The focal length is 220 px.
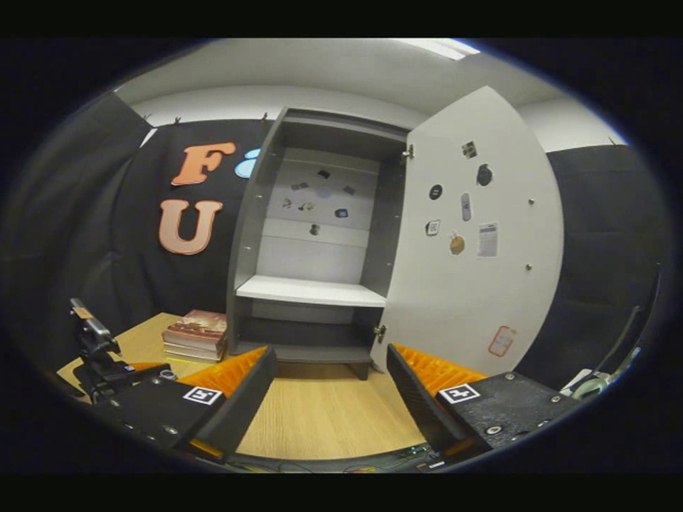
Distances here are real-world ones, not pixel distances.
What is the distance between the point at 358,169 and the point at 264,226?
17.25 inches

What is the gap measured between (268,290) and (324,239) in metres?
0.350

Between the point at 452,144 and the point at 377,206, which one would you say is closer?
the point at 452,144

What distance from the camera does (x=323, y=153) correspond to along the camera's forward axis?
75.0 cm

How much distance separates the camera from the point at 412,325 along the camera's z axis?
1.371 ft

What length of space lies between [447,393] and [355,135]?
0.715 metres

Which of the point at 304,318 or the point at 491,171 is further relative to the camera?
the point at 304,318

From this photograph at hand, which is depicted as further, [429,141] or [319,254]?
[319,254]

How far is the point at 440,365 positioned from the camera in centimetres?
10.1

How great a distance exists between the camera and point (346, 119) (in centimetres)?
52.2

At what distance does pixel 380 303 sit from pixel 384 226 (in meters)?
0.281

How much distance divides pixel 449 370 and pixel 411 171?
548mm

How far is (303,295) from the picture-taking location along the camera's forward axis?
50.2 centimetres

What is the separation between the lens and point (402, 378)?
0.344 feet

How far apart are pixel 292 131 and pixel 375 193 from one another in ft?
1.340

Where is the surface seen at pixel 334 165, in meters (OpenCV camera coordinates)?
(-0.024, -0.401, 0.764)

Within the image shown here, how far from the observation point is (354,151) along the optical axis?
70.7 cm

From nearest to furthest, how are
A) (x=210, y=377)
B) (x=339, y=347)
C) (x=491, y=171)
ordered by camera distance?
(x=210, y=377) → (x=491, y=171) → (x=339, y=347)

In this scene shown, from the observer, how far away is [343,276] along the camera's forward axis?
2.656 ft

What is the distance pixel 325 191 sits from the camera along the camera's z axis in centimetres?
76.7

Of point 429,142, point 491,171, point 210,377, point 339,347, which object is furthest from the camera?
point 339,347

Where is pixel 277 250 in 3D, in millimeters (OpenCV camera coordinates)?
(-225, -24, 744)

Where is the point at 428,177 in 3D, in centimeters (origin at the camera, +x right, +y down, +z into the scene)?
(20.2, -20.9, 43.2)
